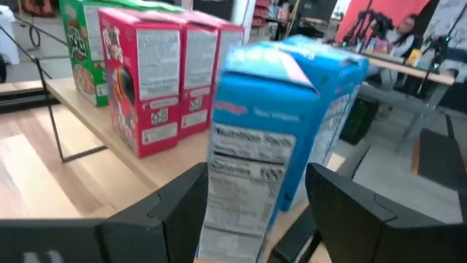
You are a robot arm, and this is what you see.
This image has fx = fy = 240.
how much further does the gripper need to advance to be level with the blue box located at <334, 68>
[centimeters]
5.7 centimeters.
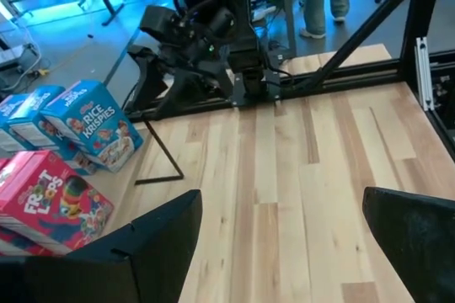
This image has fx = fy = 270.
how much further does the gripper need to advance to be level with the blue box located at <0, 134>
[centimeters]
24.7 centimeters.
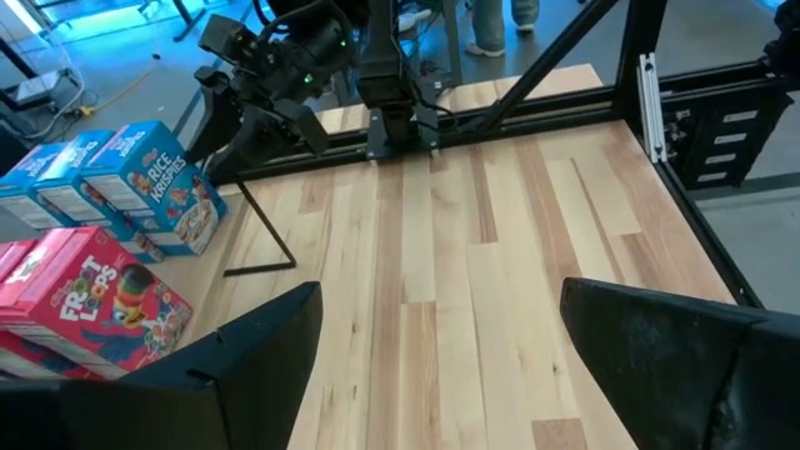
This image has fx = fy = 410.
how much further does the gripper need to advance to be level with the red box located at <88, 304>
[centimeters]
15.0 centimeters.
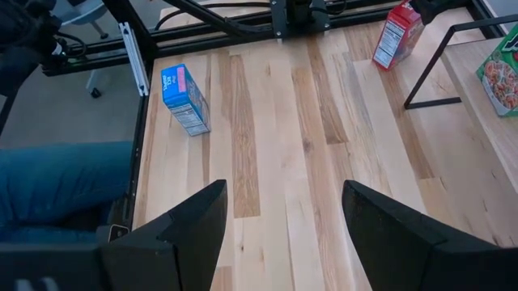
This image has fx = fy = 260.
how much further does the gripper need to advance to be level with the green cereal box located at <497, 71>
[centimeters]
21.9 centimeters.
